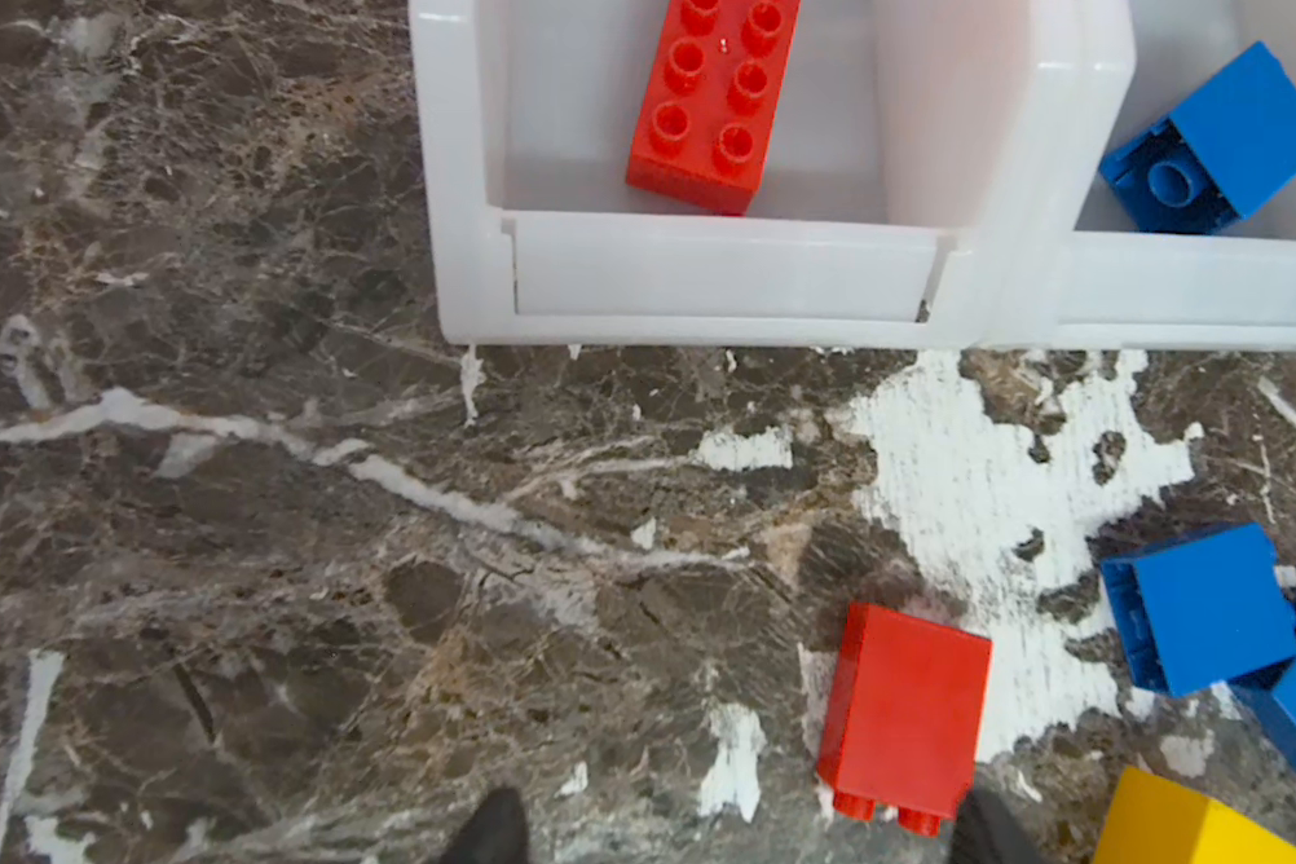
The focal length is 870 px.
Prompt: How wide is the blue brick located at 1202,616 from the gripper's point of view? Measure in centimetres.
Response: 4.1 cm

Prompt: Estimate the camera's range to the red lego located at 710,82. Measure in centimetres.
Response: 21.5 cm

